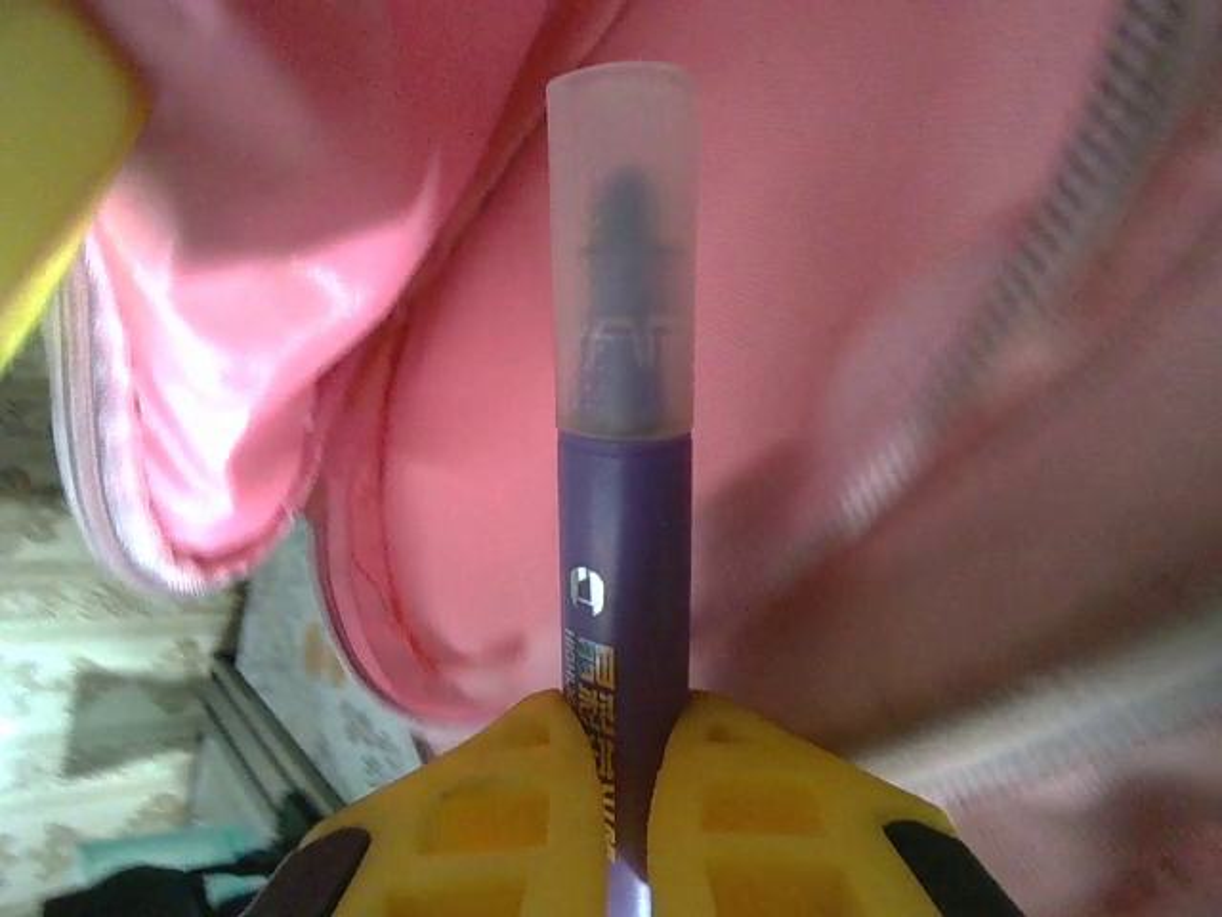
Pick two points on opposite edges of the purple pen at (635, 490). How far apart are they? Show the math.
True span ≈ 1.4 cm
Endpoints: (560, 490), (690, 490)
Span in the image = 690 - 560 = 130 px
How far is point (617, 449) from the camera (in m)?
0.08
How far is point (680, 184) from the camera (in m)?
0.08
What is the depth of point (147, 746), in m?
0.64
